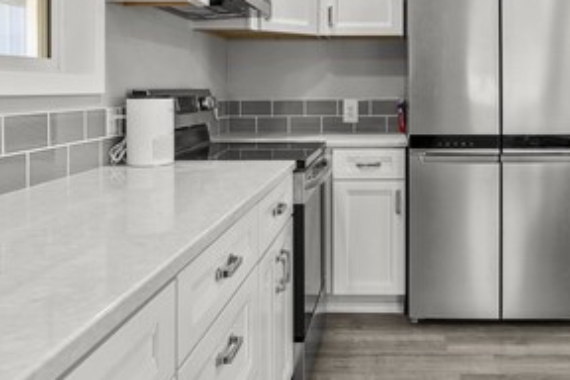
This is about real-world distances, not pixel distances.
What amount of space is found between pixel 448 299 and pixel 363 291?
435mm

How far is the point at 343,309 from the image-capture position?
343 cm

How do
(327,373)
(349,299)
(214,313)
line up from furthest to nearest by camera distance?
(349,299) → (327,373) → (214,313)

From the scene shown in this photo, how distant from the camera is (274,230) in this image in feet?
6.54

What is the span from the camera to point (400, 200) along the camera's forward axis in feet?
10.6

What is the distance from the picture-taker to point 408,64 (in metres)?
3.08

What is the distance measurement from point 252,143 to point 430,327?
1.25 meters

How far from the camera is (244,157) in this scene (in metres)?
2.40

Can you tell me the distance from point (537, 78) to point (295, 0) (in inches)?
50.7

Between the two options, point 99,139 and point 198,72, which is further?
point 198,72

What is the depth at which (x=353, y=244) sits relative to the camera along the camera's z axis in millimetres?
3310

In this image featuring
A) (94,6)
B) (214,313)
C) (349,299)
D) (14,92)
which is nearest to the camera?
(214,313)

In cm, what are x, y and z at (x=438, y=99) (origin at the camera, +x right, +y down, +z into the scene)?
(76, -44, 308)

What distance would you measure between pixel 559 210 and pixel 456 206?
0.50 meters

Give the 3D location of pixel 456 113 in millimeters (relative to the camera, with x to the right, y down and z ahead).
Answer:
(848, -375, 3076)

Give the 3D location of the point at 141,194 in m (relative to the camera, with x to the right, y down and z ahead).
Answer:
(-0.33, 0.01, 1.61)

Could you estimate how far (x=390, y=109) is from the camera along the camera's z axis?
368cm

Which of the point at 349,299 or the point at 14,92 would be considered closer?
the point at 14,92

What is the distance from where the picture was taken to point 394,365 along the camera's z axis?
2745 mm

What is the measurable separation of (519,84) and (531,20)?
32cm

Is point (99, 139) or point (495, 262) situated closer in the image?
point (99, 139)

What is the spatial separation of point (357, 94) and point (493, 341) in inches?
61.3

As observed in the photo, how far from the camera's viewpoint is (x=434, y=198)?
3.14 meters
